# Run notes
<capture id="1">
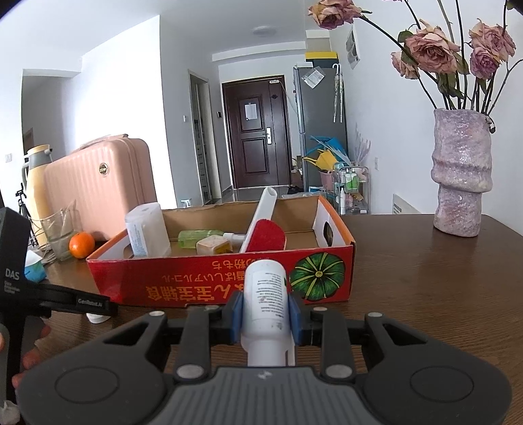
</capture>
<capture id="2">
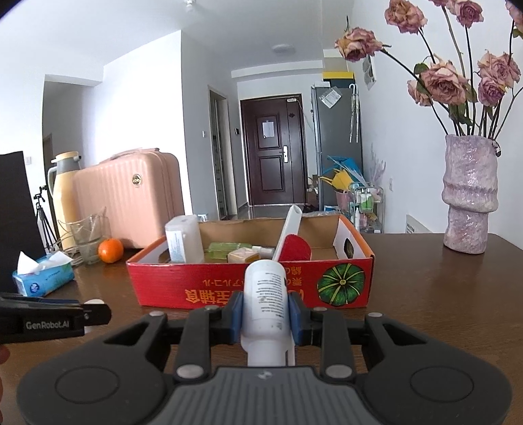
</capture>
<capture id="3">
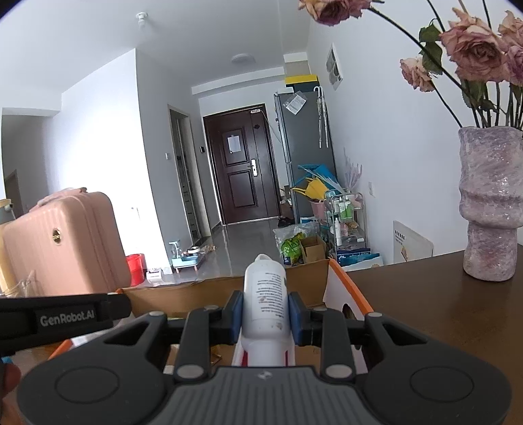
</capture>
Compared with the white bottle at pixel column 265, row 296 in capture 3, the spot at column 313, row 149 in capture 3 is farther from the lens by 105.7 inches.
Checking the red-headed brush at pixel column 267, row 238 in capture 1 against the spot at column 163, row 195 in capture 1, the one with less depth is the red-headed brush at pixel column 267, row 238 in capture 1.
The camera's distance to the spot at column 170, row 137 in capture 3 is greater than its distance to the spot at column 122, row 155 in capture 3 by 28.0 inches.
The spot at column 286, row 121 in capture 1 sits 177.4 inches from the camera.
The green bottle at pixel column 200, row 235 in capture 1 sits 17.0 inches from the camera.
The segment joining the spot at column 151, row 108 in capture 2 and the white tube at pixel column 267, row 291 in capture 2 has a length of 127.5 inches.
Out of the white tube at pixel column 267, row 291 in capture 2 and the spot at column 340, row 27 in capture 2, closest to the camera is the white tube at pixel column 267, row 291 in capture 2.
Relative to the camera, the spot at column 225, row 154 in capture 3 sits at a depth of 183.2 inches.
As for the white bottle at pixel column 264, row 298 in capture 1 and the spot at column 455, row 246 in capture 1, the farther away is the spot at column 455, row 246 in capture 1.
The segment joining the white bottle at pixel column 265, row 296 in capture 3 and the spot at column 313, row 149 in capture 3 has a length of 112.3 inches.
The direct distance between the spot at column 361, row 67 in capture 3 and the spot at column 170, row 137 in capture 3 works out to 105.5 inches.
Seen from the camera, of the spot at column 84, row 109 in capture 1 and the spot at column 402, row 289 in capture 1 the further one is the spot at column 84, row 109 in capture 1.
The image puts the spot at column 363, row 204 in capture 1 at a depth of 76.6 inches.
